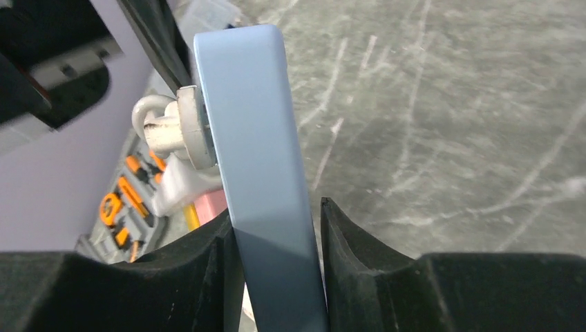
Q: Between the point at x=260, y=282 and the point at x=73, y=55, how far is it (millimeters)? Answer in JSON.
A: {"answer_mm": 167}
Q: what's the gap in depth from the point at x=260, y=282 to the point at x=490, y=236
Use millimeters. Answer in JSON.
A: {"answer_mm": 166}
Q: Estimate how far from the lens the point at x=486, y=166 is. Use millimeters. Answer in JSON.
A: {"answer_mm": 283}
Q: From the point at x=559, y=225, how far is the point at x=490, y=236 (millimeters)? Answer in JSON.
A: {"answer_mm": 51}
Q: depth of the point at x=73, y=55
Use millimeters. Answer in JSON.
A: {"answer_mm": 169}
Q: Let me know the depth of the point at x=559, y=225. Use millimeters. Answer in JSON.
A: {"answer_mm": 246}
Q: Report the depth value at the point at x=318, y=22. Use millimeters. Answer in JSON.
A: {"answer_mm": 428}
Q: what is distance of the point at x=303, y=297 to the camera
Use millimeters. Answer in JSON.
A: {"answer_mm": 106}
